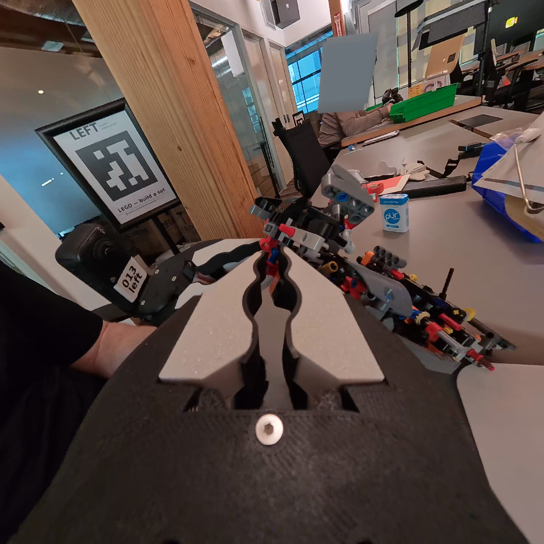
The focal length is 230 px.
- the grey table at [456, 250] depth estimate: 37.4 cm
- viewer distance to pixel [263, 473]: 4.3 cm
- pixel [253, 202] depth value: 75.8 cm
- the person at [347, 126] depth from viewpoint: 166.5 cm
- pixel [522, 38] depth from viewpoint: 422.6 cm
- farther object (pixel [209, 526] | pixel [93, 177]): pixel [93, 177]
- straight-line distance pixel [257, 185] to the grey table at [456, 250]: 385.2 cm
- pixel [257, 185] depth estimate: 390.3 cm
